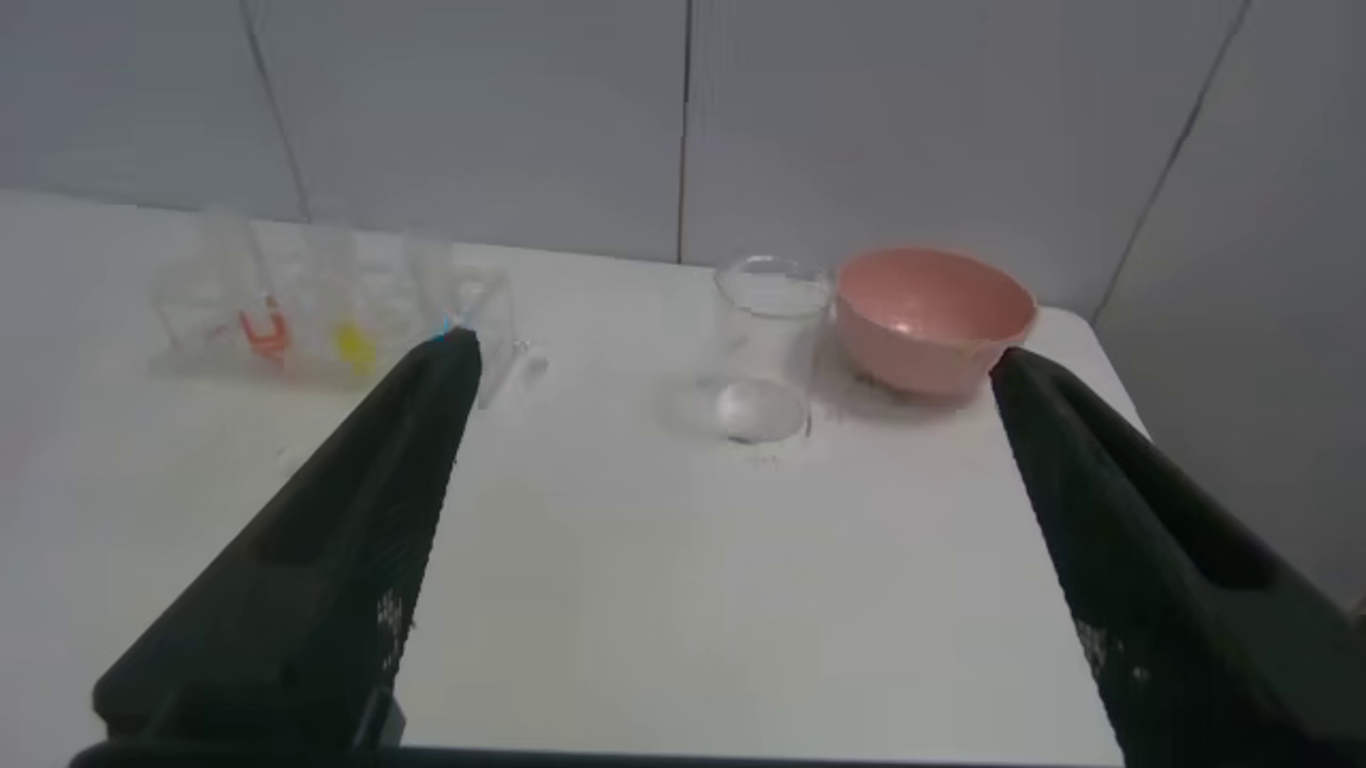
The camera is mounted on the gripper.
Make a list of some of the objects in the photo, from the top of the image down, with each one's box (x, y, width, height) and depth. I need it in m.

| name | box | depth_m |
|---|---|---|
| pink bowl | [837, 247, 200, 148] | 0.569 |
| clear glass beaker | [713, 256, 119, 188] | 0.624 |

